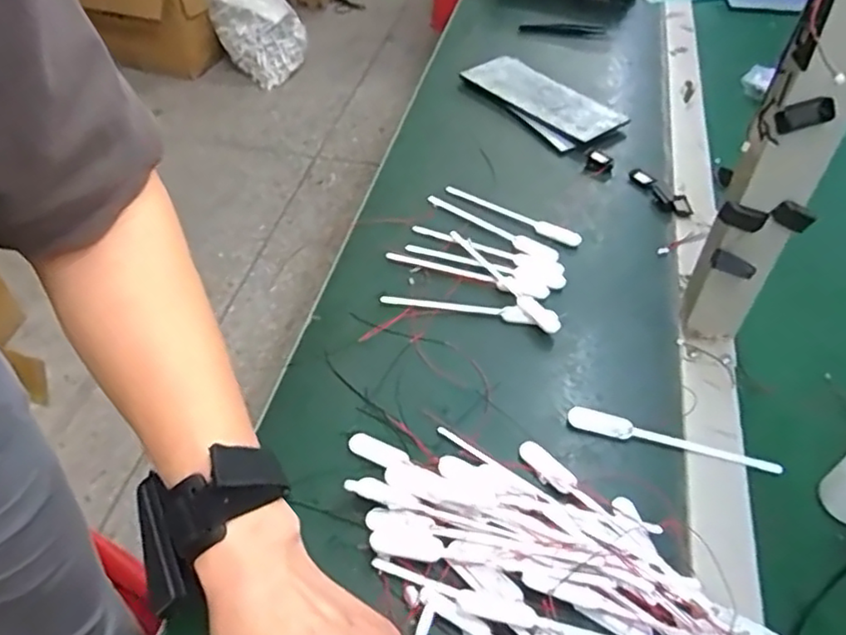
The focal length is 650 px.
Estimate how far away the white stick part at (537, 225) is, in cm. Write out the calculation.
Edges: (446, 187), (581, 243)
True span ≈ 14.2 cm
Span in the image = √((581 − 446)² + (243 − 187)²) = 146 px
Distance from the camera = focal length × true span / span in the image = 650 × 14.2 / 146 = 63.2 cm
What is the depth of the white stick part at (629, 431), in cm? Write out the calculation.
Edges: (566, 415), (783, 472)
True span ≈ 15.9 cm
Span in the image = √((783 − 566)² + (472 − 415)²) = 224 px
Distance from the camera = focal length × true span / span in the image = 650 × 15.9 / 224 = 46.1 cm
